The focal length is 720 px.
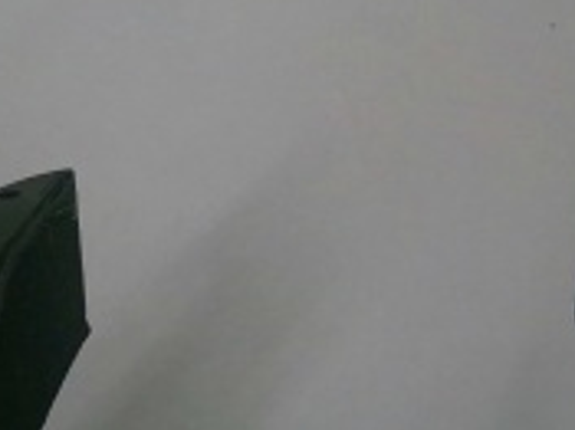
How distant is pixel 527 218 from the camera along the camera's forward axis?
193 millimetres

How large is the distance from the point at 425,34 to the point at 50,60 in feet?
0.361

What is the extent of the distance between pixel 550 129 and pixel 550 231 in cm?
3.5

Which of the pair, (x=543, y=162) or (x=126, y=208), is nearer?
(x=126, y=208)

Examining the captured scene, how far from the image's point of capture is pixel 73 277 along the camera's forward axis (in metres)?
0.096

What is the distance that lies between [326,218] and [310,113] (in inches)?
1.25

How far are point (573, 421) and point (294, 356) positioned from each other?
68mm

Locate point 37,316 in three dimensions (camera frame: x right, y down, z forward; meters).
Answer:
(-0.030, 0.012, 0.083)

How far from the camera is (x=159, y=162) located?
17.1 centimetres

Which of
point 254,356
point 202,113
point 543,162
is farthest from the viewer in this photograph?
point 543,162

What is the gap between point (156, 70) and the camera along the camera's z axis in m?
0.184

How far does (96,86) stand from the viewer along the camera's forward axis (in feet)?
0.582

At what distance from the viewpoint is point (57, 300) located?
89 mm

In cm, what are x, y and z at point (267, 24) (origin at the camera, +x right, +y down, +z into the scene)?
(-0.6, -5.4, 20.2)

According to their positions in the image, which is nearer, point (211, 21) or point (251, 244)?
point (251, 244)

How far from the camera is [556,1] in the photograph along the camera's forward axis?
0.792 ft

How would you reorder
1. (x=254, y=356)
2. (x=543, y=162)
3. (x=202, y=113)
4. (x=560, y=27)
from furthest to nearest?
1. (x=560, y=27)
2. (x=543, y=162)
3. (x=202, y=113)
4. (x=254, y=356)

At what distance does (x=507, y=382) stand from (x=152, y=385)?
0.268ft

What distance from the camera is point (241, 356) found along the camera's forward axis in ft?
0.505

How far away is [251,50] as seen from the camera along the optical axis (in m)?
0.196

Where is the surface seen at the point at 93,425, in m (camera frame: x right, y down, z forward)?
(-0.038, 0.041, 0.139)

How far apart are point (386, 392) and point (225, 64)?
94 mm

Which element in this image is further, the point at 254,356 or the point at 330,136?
the point at 330,136
